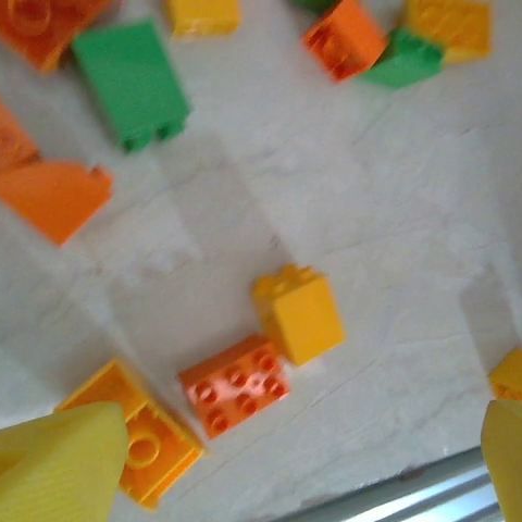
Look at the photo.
If the orange brick located at (236, 385) started tipping sideways toward the yellow-orange brick located at (145, 446), which side of the orange brick located at (236, 385), right or left as the camera sees it, would need a brace?
1: left
2: right
1
If this photo were flipped top-to-bottom, would the yellow-orange brick located at (145, 446) be to the left or right of the orange brick located at (236, 385)?
1: right
2: left
2
Suppose you tipped the photo onto its side so its top edge faced right. Which of the yellow brick located at (298, 315) or the yellow-orange brick located at (145, 446) would sit nearer the right edge?
1: the yellow brick
2: the yellow-orange brick
1
